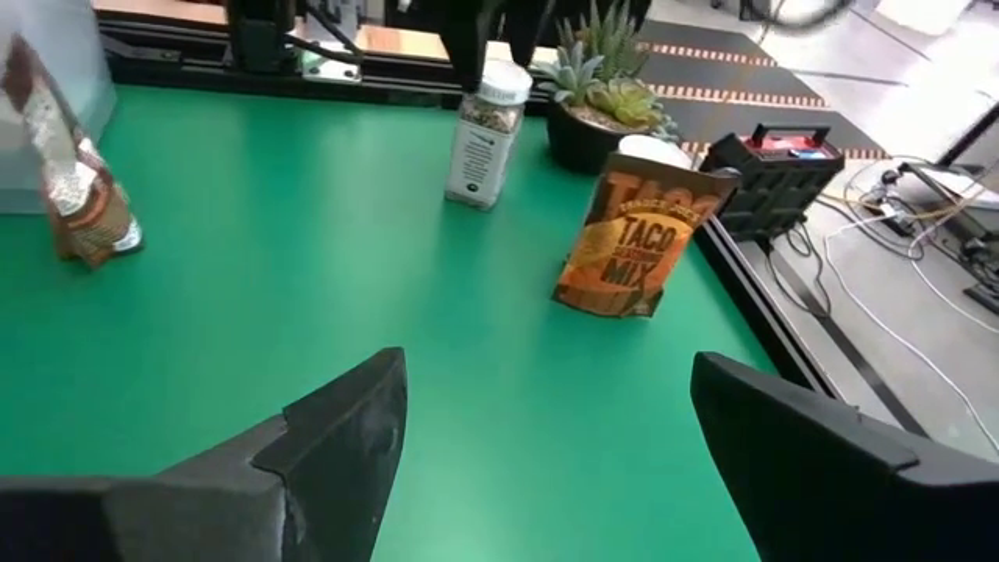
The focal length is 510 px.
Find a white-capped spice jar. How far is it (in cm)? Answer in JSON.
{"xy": [490, 111], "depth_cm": 35.9}
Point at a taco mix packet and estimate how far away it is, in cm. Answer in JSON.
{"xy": [657, 197], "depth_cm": 30.1}
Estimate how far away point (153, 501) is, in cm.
4.0
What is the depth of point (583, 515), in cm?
27.4
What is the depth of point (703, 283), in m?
0.424
